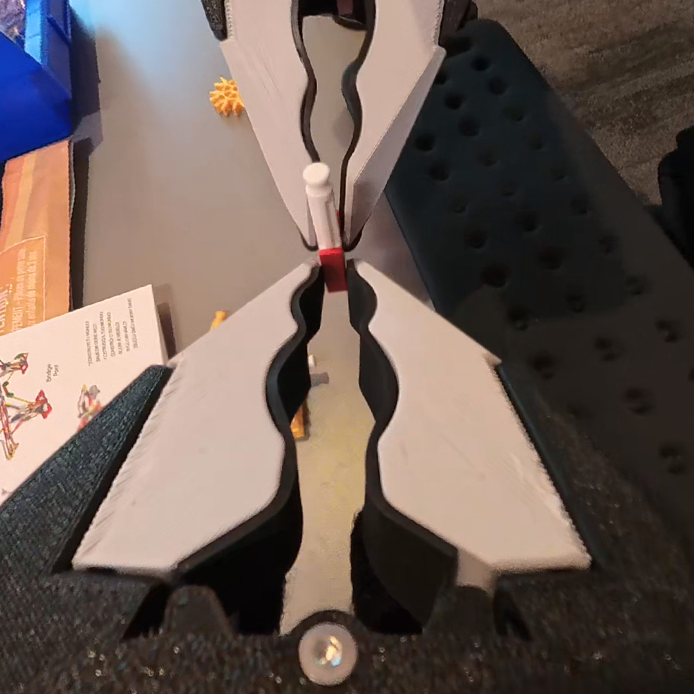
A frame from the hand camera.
The point at (561, 375) lies at roughly 20 cm from the camera.
The depth at the point at (171, 135) is 32 cm.
The distance from the camera to the point at (565, 317) is 20 cm.
Of the point at (226, 356) and the point at (219, 531), the one farther from the camera is the point at (226, 356).
The camera sees the point at (20, 431) at a depth of 23 cm.
The estimated distance from the point at (219, 531) to the point at (226, 356) is 4 cm.
